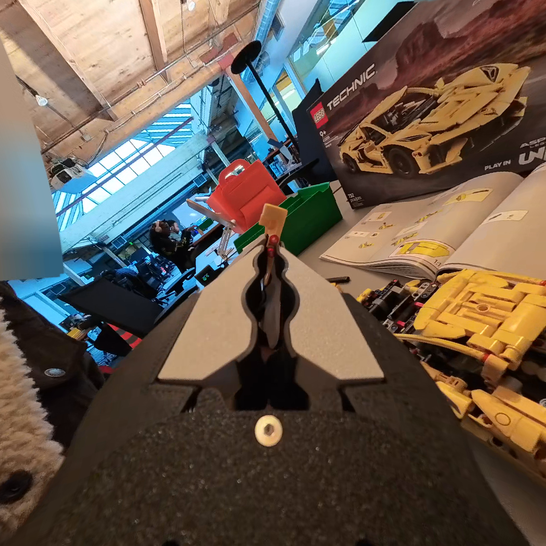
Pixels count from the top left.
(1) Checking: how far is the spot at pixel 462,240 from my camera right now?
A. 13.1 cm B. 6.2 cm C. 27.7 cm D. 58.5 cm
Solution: C.
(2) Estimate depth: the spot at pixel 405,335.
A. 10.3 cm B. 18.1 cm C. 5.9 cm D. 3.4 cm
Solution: B.
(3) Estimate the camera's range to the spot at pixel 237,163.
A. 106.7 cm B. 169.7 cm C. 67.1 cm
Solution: A.
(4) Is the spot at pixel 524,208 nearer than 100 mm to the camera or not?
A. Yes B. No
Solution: B.
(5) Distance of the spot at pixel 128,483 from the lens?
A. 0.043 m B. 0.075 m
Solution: A.
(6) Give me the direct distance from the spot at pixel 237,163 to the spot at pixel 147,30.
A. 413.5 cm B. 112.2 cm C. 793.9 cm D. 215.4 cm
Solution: A.
